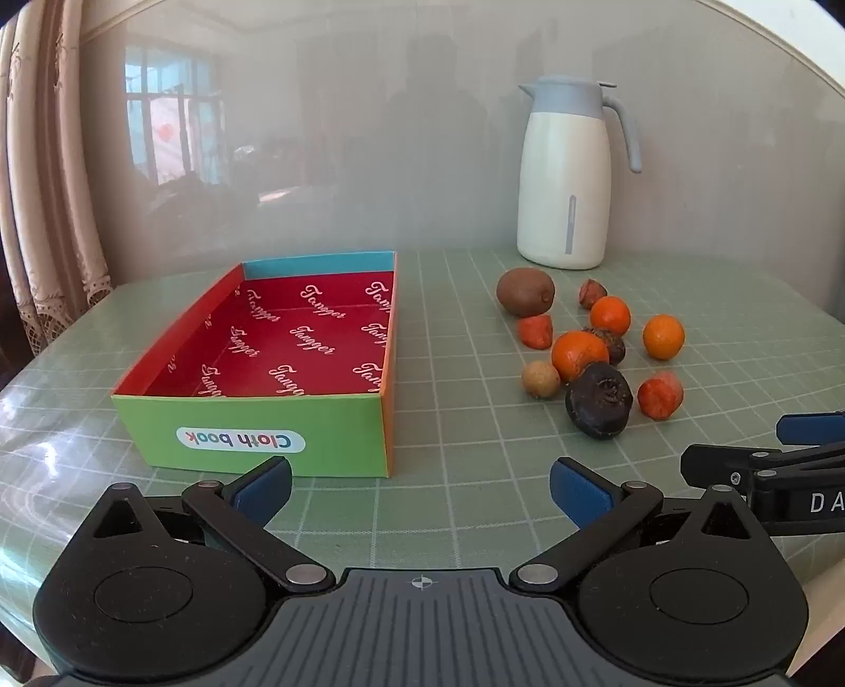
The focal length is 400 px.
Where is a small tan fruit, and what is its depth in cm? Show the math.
Position in the image: (540, 378)
Opposite edges: (521, 379), (561, 379)
Span in the image = 561 − 521 = 40 px
Physical span ≈ 2.7 cm
Distance = focal length × physical span / span in the image = 400 × 2.7 / 40 = 27.0 cm
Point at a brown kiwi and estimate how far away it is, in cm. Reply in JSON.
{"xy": [526, 291], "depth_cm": 34.4}
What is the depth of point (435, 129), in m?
0.494
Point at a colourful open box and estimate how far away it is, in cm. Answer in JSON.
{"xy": [254, 423], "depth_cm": 18.0}
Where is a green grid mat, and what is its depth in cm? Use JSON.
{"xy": [454, 381], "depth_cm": 28.4}
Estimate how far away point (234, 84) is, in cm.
43.4
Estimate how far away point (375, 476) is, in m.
0.204
